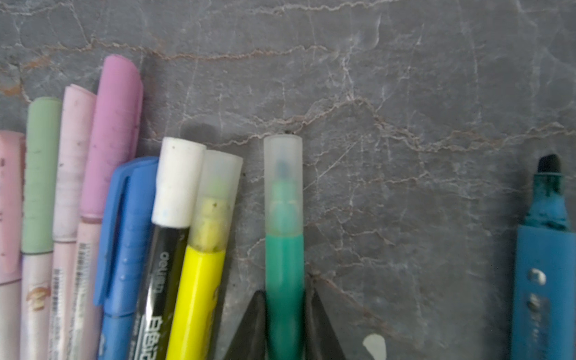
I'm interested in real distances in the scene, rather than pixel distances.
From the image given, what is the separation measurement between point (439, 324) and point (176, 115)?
0.137 metres

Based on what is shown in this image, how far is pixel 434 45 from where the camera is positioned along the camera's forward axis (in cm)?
9.8

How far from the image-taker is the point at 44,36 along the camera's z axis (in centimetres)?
10.2

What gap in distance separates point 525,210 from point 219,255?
124 millimetres

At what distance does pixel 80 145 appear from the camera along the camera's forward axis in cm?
8.9

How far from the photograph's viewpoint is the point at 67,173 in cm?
8.8

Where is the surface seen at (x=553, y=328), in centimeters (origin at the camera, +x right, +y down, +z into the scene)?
(9.2, 4.8, 8.4)

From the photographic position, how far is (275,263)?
8.6cm

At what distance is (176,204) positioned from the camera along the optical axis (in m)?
0.087

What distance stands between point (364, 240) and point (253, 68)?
0.083m

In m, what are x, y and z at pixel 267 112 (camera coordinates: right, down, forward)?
(-0.009, -0.027, 0.100)

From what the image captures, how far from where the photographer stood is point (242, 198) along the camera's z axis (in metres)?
0.100

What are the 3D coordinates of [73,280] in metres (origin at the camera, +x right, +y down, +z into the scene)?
(-0.080, 0.035, 0.087)

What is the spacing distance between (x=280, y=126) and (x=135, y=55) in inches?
2.82

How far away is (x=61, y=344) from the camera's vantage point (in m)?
0.090

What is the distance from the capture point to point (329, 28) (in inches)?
3.90

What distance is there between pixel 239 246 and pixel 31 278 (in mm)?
80

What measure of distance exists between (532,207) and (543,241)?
0.012 metres
